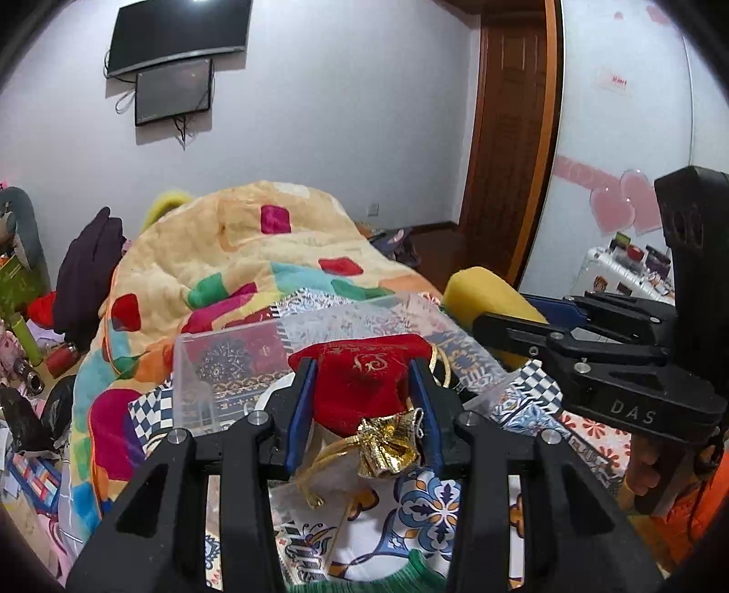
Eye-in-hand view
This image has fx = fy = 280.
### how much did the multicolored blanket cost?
The photo doesn't show a price, so I can't tell what the blanket cost.

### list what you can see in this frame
A red pouch, a clear plastic bin, a second gripper holding something yellow, a colorful blanket, patterned cloth, wall-mounted screens and a wooden door.

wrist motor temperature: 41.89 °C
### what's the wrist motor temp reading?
41.89 °C

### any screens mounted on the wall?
Yes, there are screens mounted on the wall at the upper left.

### What is the direct line distance between the wooden door at (510,137) and the point at (390,445) (metres)?
2.174

